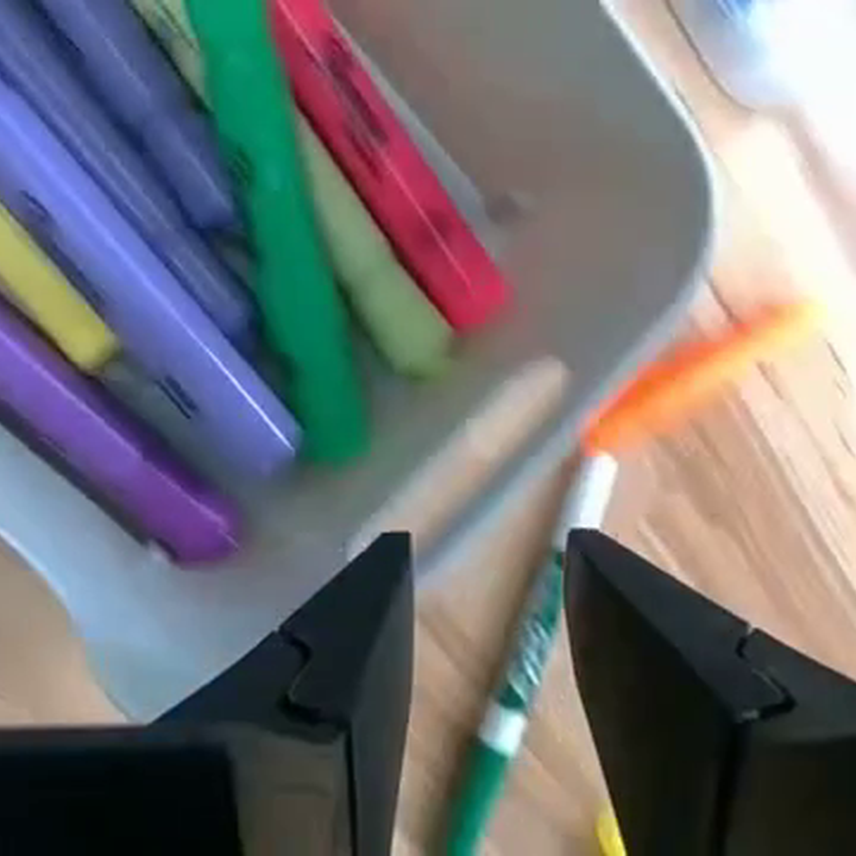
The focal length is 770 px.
After rotating the image 180 degrees, would the orange marker located at (693,376) be shown higher than the green-and-white marker located at (510,678)?
Answer: no
To move the orange marker located at (693,376) away from the middle of the image, do I slide it right or left?
Answer: right
If the camera were centred on the green-and-white marker located at (510,678) and should pan to centre the orange marker located at (693,376), which pan direction would be an error, right or left?
Answer: left
If objects in the photo were listed from top to bottom, which of the green-and-white marker located at (510,678) or the orange marker located at (693,376) would come later?
Answer: the green-and-white marker
